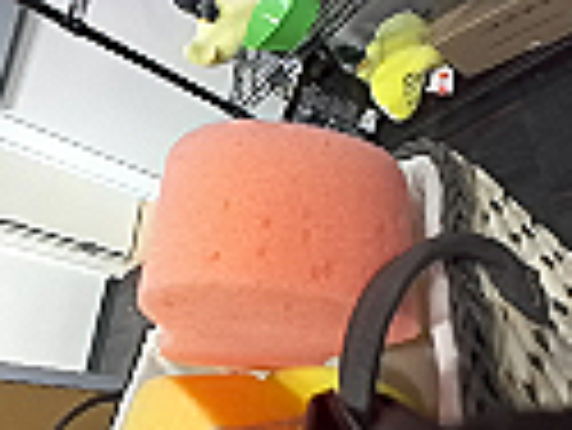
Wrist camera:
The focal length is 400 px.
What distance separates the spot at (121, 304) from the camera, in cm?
298

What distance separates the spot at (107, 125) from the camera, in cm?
162

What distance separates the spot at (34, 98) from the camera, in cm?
148

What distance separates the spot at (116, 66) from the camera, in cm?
138

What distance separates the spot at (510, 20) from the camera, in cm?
79

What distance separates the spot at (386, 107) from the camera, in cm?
104

